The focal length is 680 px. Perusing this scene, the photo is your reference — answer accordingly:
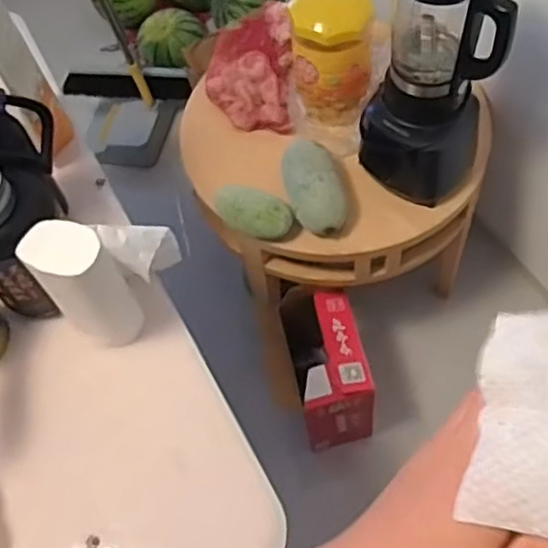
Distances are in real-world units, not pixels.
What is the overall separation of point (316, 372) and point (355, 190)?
33.4 centimetres

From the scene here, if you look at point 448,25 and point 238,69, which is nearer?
point 448,25

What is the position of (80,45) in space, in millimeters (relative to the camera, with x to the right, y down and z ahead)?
(-642, -762, 2219)

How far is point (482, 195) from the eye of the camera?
4.836ft

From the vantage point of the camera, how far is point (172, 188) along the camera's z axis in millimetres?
1875

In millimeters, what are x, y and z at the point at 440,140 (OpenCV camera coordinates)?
(264, -212, 1041)

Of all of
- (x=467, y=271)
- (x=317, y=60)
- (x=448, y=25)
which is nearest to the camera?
(x=448, y=25)

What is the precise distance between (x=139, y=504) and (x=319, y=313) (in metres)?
0.605

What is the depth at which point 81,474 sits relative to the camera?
0.747 m

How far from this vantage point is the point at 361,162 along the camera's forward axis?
3.912ft

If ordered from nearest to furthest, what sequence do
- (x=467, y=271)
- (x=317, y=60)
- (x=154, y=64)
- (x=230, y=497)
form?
1. (x=230, y=497)
2. (x=317, y=60)
3. (x=467, y=271)
4. (x=154, y=64)

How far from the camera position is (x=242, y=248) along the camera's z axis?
124.5cm

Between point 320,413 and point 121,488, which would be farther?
point 320,413

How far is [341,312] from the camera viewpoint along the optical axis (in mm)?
1286

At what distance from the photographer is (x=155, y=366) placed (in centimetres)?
78.5

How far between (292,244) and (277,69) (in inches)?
15.09

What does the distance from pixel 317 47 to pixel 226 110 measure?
0.753 feet

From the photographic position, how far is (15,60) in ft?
2.720

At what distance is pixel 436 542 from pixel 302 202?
0.881 metres

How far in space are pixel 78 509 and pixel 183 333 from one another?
0.666 feet

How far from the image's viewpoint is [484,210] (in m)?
1.493

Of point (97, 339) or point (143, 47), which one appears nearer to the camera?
point (97, 339)

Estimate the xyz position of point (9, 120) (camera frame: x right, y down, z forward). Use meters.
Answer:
(-0.291, -0.171, 0.752)
